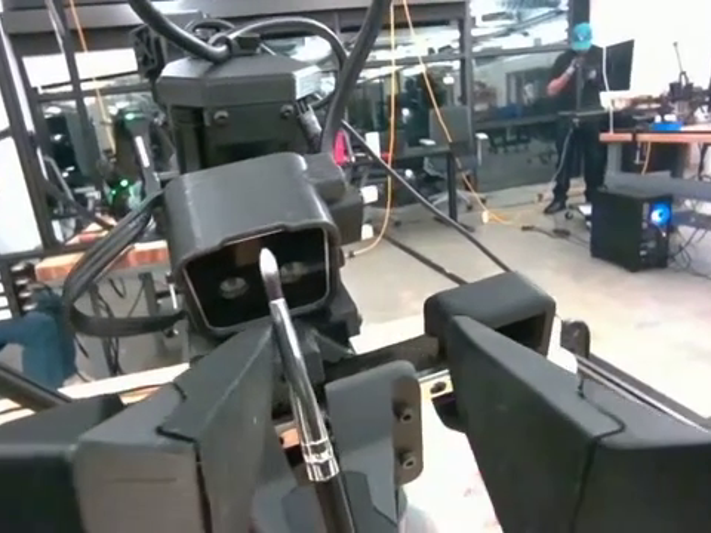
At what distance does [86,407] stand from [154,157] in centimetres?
141.8

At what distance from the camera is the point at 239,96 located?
175 mm

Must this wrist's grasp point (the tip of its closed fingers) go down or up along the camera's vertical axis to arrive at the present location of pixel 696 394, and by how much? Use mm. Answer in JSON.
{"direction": "down", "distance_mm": 471}

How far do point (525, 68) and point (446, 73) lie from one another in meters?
0.832

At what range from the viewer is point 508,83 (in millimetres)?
4796

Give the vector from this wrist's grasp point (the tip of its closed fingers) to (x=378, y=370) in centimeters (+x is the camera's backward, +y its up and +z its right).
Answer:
(-3.8, -1.4, 0.3)

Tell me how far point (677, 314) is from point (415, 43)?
10.485 ft

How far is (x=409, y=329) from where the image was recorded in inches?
28.44

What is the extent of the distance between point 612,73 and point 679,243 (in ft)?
4.455

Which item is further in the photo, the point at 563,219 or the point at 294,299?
the point at 563,219

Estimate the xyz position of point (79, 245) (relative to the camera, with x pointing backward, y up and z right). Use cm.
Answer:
(-151.6, 7.1, -90.8)

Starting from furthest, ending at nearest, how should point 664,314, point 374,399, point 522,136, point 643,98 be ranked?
point 522,136 > point 643,98 > point 664,314 > point 374,399

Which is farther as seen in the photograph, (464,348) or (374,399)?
(374,399)

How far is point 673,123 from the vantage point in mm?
3180

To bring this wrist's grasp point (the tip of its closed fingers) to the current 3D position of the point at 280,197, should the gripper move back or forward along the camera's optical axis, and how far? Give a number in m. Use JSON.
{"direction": "forward", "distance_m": 0.029}

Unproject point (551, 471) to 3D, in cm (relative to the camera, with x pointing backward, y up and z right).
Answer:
(-7.3, -3.0, 2.9)

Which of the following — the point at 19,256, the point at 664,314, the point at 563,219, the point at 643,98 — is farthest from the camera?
the point at 563,219

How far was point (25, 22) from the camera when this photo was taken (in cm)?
336.9

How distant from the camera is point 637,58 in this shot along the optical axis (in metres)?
3.716

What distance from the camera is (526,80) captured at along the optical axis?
4825 millimetres

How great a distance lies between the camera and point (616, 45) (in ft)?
11.598

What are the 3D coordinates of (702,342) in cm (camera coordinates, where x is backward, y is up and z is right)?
(-225.9, -34.5, 156.5)

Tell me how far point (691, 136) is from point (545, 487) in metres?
3.415

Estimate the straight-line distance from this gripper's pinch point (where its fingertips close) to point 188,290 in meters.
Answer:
0.062

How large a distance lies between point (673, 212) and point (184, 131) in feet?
11.714

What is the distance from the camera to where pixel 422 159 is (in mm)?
4522
